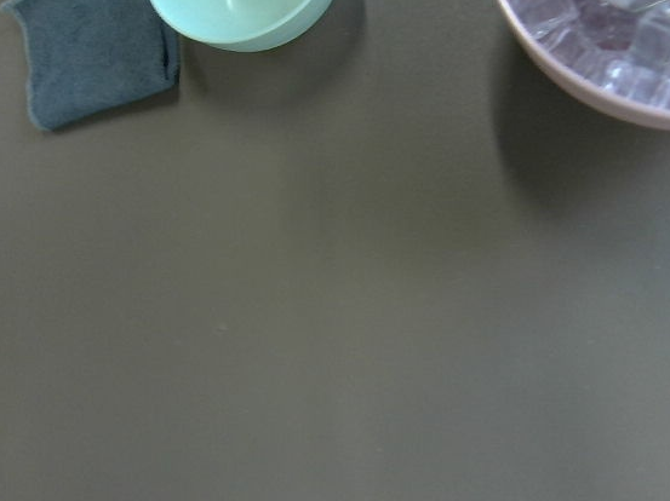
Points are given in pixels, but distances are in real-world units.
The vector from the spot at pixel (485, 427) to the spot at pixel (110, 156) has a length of 31.7cm.
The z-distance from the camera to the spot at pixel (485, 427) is 32.5cm.
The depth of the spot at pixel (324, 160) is 36.6cm.
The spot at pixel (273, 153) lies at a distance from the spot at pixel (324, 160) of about 3.7cm.
